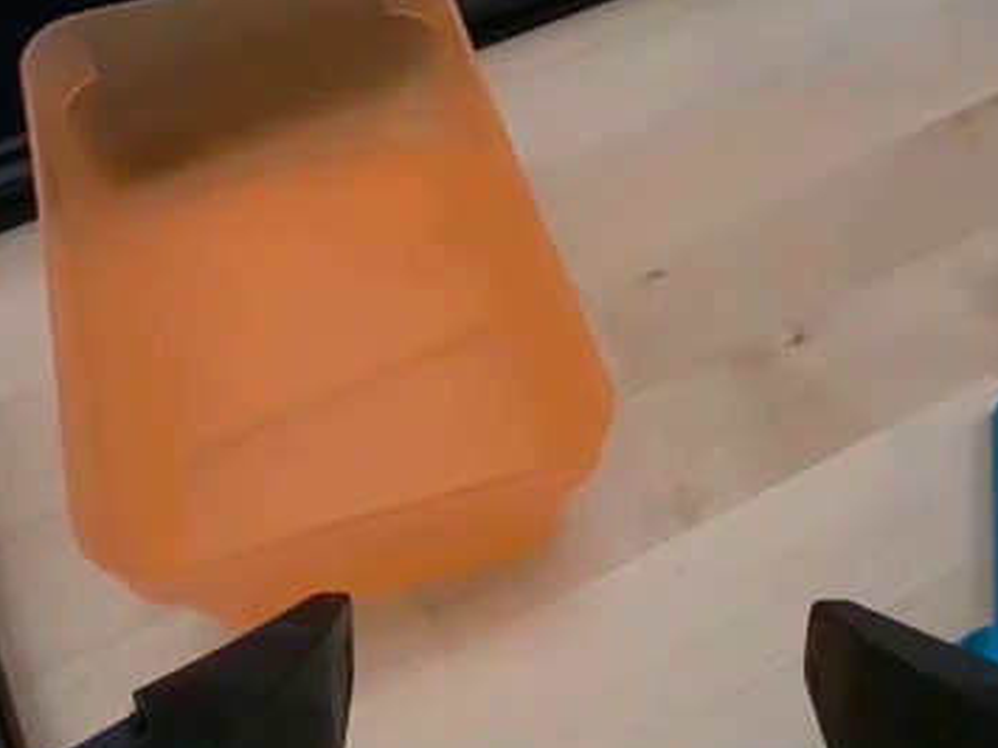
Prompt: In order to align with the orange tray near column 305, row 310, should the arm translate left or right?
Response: Left.

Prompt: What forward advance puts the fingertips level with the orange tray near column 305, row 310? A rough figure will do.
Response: Around 8 inches.

